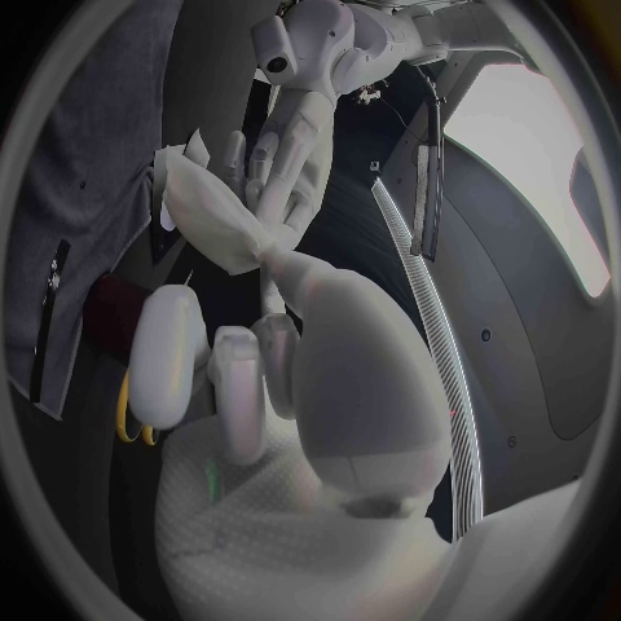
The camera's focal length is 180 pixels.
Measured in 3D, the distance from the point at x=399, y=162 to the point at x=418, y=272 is 1.53 meters.
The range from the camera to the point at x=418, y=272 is 1.59 meters.
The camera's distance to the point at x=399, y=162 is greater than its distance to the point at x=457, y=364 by 0.99 meters.
